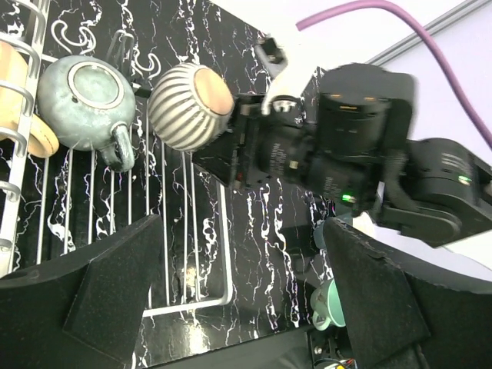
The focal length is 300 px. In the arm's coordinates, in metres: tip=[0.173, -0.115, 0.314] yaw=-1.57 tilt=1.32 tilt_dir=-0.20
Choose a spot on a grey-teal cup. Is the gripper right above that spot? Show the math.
Grey-teal cup: at (88, 104)
Where the gripper would land: (88, 272)
Gap right in the picture ≈ -0.059 m
Gap up in the picture ≈ 0.151 m
Picture right, in the arm's axes = (cos(yaw), sin(yaw)) = (cos(-1.57), sin(-1.57)) = (0.001, -1.000)
Picture up, in the arm's axes = (-sin(yaw), cos(yaw)) = (1.000, 0.001)
Move = gap right × picture right + gap up × picture up = -0.059 × (0.001, -1.000) + 0.151 × (1.000, 0.001) = (0.151, 0.059) m
Target = tip + move = (0.173, -0.115) + (0.151, 0.059) = (0.324, -0.056) m
Distance to move = √(0.151² + 0.059²) = 0.162 m
Lined up (within 0.02 m)? 0.162 ≥ 0.02, so no
